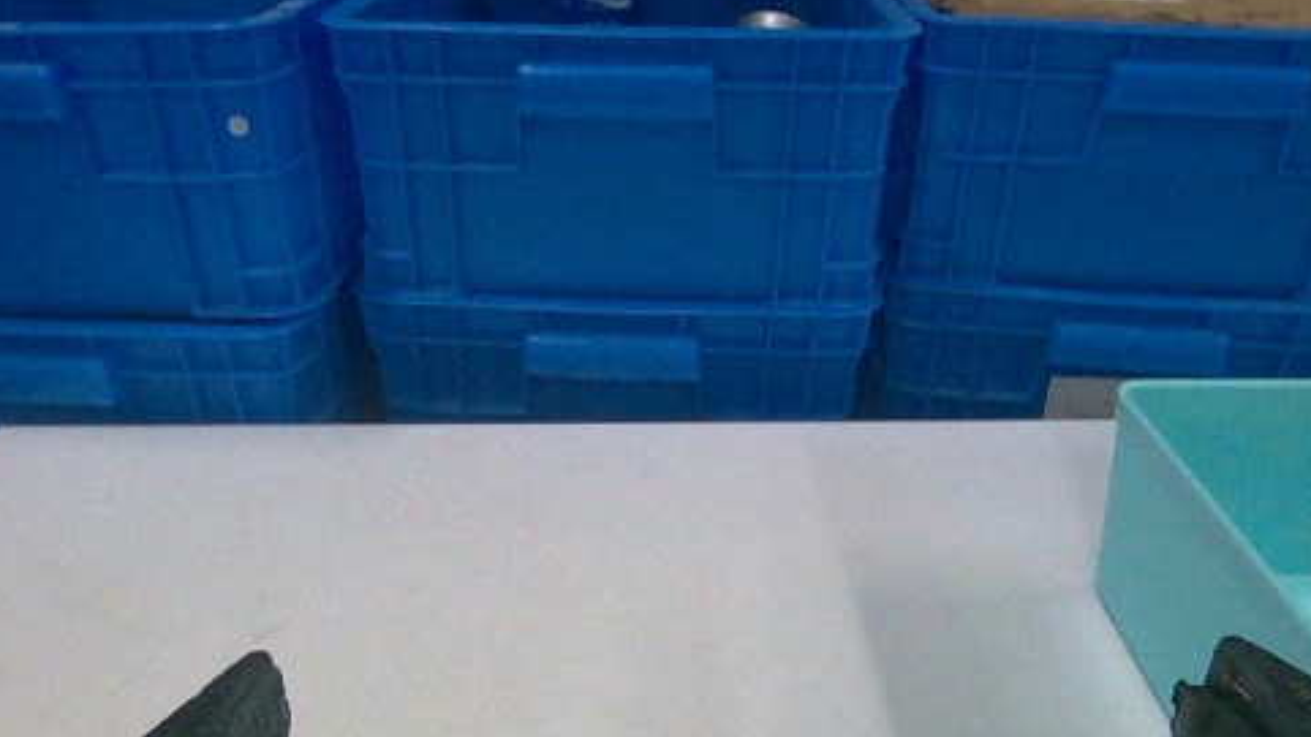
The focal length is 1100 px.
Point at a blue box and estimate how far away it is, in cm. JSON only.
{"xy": [675, 159], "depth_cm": 59.5}
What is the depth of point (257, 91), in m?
0.540
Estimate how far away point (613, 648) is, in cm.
46.4
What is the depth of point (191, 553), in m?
0.518
